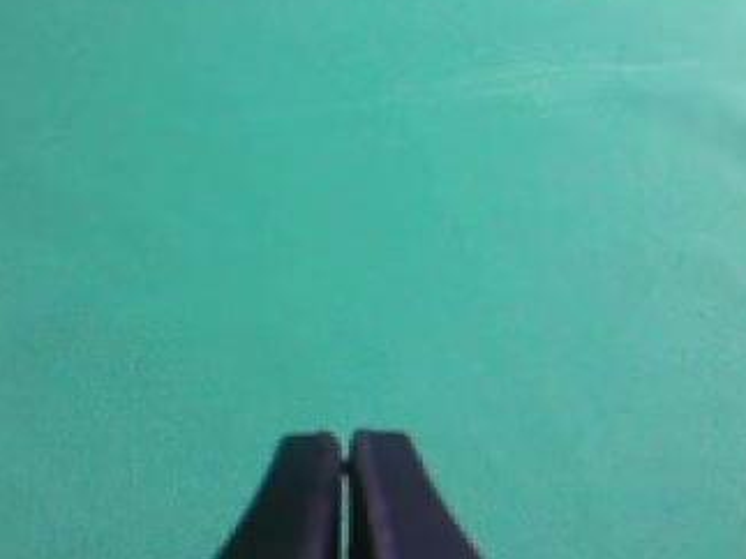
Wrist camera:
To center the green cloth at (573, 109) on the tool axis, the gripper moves 7.6 centimeters right and 2.5 centimeters down.
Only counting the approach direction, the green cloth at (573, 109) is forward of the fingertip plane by 26.4 centimeters.
